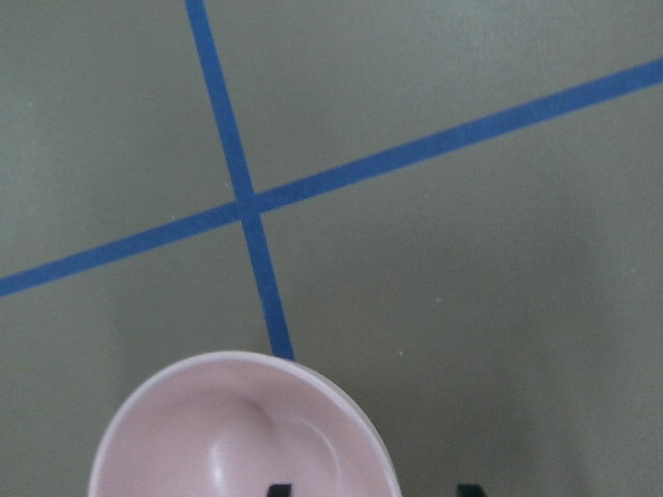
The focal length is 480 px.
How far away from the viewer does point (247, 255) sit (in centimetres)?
23.2

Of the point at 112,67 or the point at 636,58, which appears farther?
the point at 112,67

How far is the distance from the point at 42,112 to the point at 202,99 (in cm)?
9.7

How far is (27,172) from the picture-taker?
265 millimetres

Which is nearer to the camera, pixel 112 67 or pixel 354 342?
pixel 354 342

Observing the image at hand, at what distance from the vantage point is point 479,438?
20.3 cm

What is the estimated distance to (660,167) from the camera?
0.19 meters

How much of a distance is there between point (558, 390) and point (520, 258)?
0.186ft

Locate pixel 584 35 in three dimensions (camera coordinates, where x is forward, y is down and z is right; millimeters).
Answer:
(202, -90, 107)

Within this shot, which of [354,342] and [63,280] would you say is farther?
[63,280]

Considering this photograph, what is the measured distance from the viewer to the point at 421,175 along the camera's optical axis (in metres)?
0.22

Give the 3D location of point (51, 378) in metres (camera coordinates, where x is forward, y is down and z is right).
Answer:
(0.252, 0.070, -0.148)

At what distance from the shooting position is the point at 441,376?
208 mm

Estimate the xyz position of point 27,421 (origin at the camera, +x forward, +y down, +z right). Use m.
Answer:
(0.253, 0.093, -0.162)

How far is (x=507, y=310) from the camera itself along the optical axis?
0.20 metres

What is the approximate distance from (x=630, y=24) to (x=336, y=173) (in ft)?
0.46

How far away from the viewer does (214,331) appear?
9.19 inches

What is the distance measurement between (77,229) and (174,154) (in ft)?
0.22

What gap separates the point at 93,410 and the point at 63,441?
2.4 cm

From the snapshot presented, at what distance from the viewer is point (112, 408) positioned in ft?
0.80

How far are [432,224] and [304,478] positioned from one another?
126mm
